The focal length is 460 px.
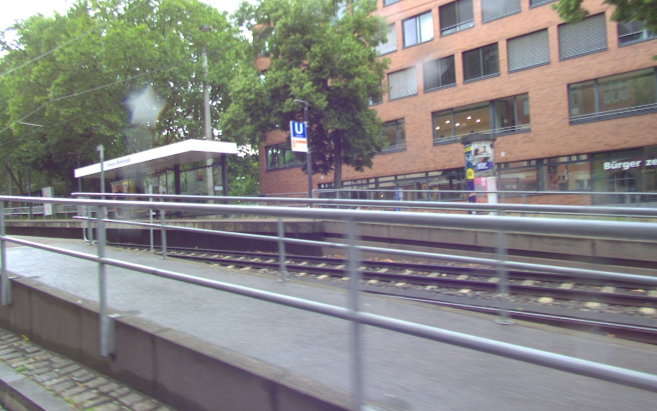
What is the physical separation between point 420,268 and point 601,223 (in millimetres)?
7983

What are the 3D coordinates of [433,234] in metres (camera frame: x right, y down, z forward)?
(2.62, 0.70, 11.45)

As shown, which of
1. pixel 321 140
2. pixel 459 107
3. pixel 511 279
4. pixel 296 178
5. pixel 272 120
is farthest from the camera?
pixel 296 178

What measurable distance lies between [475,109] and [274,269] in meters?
23.5

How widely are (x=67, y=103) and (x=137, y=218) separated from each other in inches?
363

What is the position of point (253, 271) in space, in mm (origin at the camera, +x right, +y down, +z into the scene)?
(-1731, 1479, 10413)

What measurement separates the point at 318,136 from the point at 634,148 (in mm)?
16006

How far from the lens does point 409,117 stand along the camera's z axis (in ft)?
101

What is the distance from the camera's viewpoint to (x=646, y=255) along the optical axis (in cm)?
884

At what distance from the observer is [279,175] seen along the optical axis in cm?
3866

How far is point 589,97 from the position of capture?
28.8 metres

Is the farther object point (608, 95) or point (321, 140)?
point (608, 95)

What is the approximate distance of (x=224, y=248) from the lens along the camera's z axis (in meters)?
14.9

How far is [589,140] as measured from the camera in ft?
79.9

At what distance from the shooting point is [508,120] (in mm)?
29975

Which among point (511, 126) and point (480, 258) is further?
point (511, 126)

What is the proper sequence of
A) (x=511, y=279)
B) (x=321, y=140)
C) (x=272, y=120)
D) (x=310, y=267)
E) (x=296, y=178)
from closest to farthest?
(x=511, y=279)
(x=310, y=267)
(x=272, y=120)
(x=321, y=140)
(x=296, y=178)

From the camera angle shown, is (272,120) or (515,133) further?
(515,133)

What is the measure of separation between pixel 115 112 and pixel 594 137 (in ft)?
88.5

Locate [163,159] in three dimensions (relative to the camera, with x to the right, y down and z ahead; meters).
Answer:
(-7.32, -2.00, 20.04)

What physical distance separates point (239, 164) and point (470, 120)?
17.3m

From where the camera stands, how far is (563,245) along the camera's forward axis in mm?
9621

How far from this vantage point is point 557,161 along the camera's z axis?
25578 mm
